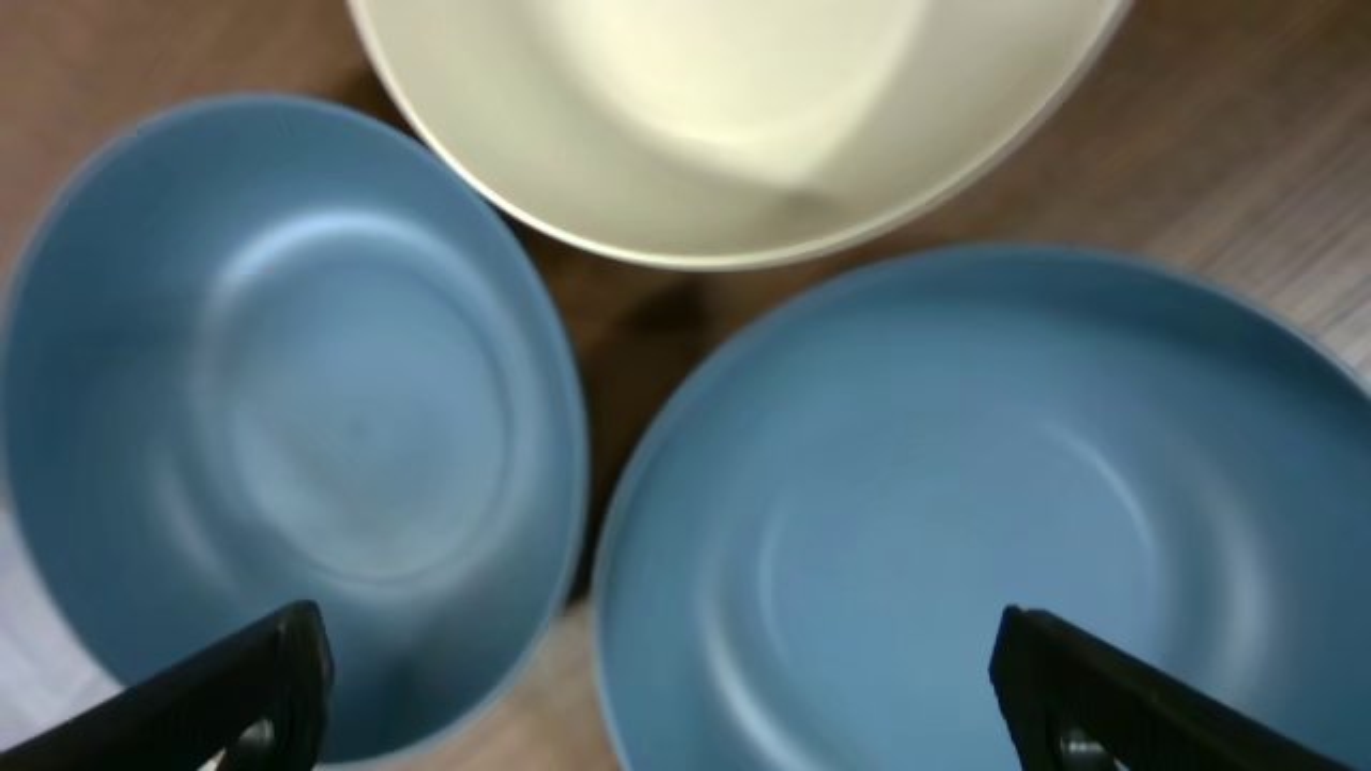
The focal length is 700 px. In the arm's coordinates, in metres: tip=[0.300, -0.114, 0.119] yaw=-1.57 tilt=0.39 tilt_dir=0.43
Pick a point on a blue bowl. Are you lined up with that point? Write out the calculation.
Blue bowl: pixel (296, 418)
Where the gripper would land: (750, 461)
Offset right in the image ≈ -0.167 m
Offset up in the image ≈ 0.009 m
Image right, in the arm's axes = (cos(yaw), sin(yaw)) = (cos(-1.57), sin(-1.57)) = (0.001, -1.000)
Image up, in the arm's axes = (-sin(yaw), cos(yaw)) = (1.000, 0.001)
Move = offset right * image right + offset up * image up = -0.167 * (0.001, -1.000) + 0.009 * (1.000, 0.001) = (0.009, 0.167) m
New position = tip + move = (0.300, -0.114) + (0.009, 0.167) = (0.309, 0.053) m
Length of the move = sqrt(0.009^2 + 0.167^2) = 0.167 m
Lined up (within 0.02 m)? 0.167 >= 0.02, so no
